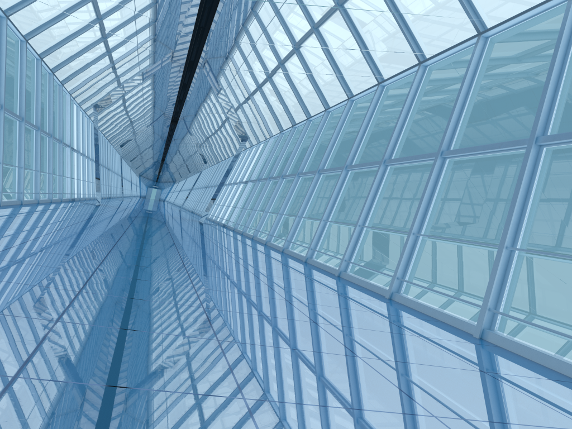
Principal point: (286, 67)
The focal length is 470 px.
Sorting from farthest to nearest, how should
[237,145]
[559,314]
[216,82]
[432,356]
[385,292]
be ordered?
[559,314] > [237,145] > [216,82] > [385,292] > [432,356]

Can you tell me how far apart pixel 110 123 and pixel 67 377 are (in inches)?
1016

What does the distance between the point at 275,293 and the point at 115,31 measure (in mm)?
6426

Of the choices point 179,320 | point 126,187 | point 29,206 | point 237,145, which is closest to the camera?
point 179,320

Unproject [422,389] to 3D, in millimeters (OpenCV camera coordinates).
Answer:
(823, 1940, 2850)

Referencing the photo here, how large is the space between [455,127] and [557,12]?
164ft

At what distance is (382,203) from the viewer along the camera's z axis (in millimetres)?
32501

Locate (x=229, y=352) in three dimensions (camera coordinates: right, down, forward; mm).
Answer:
(-346, 1745, 2889)

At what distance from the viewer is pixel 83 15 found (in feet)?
31.2

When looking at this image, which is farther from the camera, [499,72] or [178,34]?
[499,72]

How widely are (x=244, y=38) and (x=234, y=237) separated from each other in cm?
909

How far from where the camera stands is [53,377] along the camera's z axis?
81.8 inches

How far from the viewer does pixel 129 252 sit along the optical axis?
680cm

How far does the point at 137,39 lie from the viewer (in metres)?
9.70

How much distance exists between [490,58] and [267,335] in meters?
47.5

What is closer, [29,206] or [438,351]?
[438,351]

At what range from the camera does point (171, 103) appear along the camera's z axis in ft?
48.0

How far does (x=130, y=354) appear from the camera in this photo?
2549mm

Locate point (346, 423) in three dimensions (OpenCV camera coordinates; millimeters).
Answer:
(275, 1616, 2144)

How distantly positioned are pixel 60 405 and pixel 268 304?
3136 millimetres

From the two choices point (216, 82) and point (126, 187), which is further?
point (126, 187)

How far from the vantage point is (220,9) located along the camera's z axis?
22.9 feet

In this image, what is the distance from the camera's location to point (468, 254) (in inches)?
1495
